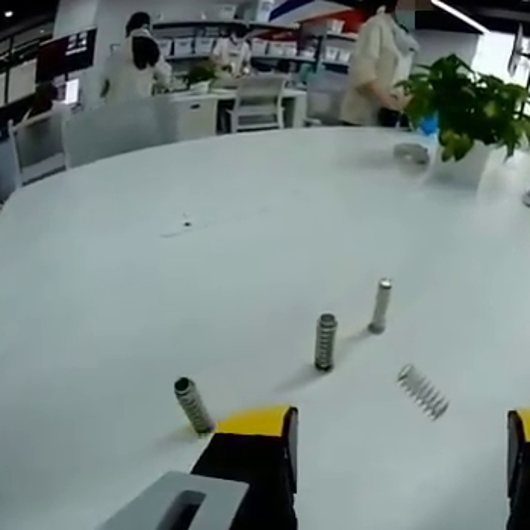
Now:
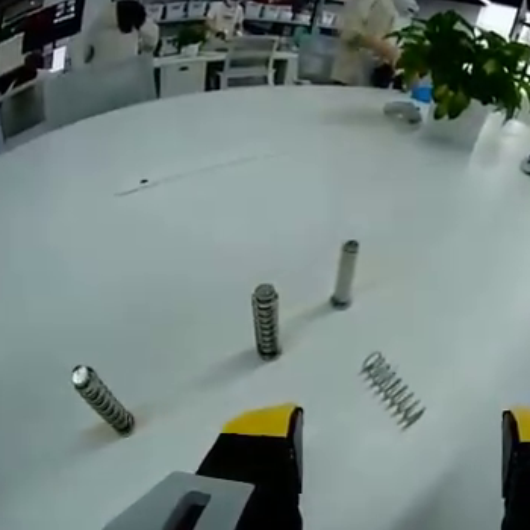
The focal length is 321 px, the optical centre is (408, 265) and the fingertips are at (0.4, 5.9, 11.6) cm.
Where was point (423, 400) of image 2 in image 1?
[447, 396]
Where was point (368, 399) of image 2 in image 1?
[404, 401]
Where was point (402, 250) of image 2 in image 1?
[422, 284]
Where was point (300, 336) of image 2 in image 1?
[348, 355]
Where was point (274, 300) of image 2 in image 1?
[334, 326]
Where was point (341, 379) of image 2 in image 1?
[382, 387]
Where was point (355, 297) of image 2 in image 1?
[387, 324]
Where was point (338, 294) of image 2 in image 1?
[375, 322]
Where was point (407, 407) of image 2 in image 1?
[435, 403]
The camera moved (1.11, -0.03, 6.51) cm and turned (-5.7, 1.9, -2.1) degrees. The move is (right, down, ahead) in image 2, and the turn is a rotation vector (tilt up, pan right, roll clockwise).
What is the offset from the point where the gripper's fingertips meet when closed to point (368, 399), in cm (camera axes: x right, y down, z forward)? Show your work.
Same point in image 1: (404, 401)
Lens distortion: small
Corrected for the turn = (404, 401) rotated by (5.7, -1.9, 2.1) degrees = (389, 364)
Shift in y = 364 − 399 = -35 px
Pixels from centre = 364 − 265 = 99 px
Depth = (focal length × move down − pixels from centre × move ahead) / shift = (321 × (-0.03) − 99 × 6.51) / (-35) = (-9.63 − 644.49) / (-35) = -654.12 / (-35) = 18.7 cm
Right of the camera ≈ -2.5 cm
Down from the camera ≈ 8.4 cm
Offset = (right, down, depth) − fingertips = (-2.5, 8.4, 18.7) − (0.4, 5.9, 11.6) = (-2.9, 2.5, 7.1) cm
Between the fingers? no
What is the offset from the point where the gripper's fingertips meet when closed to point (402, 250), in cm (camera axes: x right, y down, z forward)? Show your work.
Same point in image 1: (422, 284)
Lens distortion: small
Corrected for the turn = (422, 284) rotated by (5.7, -1.9, 2.1) degrees = (411, 252)
Shift in x = 411 − 402 = 9 px, too small to triangulate
Depth ≈ 33.2 cm
Right of the camera = (x − centre x) × depth / focal length = (402 − 408) × 33.2 / 321 = -0.6 cm
Down from the camera = (y − centre y) × depth / focal length = (250 − 265) × 33.2 / 321 = -1.6 cm
Offset = (right, down, depth) − fingertips = (-0.6, -1.6, 33.2) − (0.4, 5.9, 11.6) = (-1.0, -7.5, 21.6) cm
Between the fingers? no
